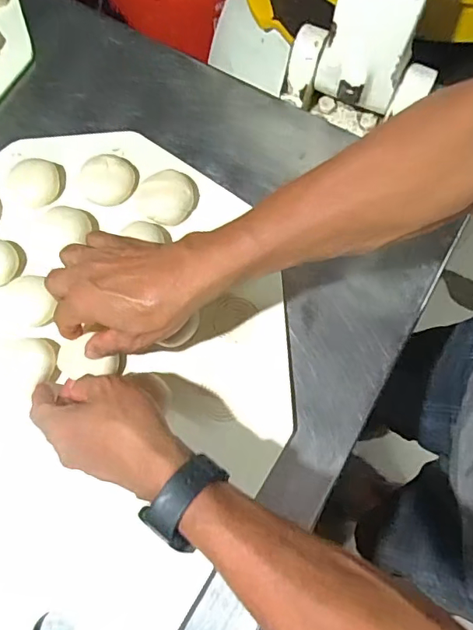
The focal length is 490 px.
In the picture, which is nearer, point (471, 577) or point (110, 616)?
point (110, 616)

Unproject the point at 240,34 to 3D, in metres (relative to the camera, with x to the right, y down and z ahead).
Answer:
(0.006, -0.370, 0.646)

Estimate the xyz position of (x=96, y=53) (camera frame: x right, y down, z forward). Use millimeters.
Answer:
(-155, -288, 539)

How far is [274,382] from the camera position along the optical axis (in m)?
0.437

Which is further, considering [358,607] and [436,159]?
[436,159]

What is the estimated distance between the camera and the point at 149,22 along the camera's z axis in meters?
0.850

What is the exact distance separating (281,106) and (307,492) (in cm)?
39.4

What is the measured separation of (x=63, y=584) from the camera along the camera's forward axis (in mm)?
400

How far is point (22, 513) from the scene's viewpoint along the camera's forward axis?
0.412 metres

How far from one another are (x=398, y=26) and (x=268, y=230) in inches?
9.89

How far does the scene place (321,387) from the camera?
0.442 meters

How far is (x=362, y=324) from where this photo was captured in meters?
0.458

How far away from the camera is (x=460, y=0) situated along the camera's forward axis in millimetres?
454

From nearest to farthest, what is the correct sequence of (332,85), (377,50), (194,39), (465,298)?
(377,50), (332,85), (194,39), (465,298)

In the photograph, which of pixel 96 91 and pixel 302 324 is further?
pixel 96 91

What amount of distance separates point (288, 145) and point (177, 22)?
480 mm

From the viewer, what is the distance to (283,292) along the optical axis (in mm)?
452

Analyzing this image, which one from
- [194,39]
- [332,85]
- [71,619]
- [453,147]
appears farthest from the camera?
[194,39]

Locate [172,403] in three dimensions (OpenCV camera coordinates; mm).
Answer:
(-56, 77, 426)

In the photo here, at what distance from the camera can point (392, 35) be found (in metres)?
0.439

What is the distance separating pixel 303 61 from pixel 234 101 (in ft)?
0.273

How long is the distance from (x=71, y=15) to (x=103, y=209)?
0.248 meters

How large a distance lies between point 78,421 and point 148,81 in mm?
385
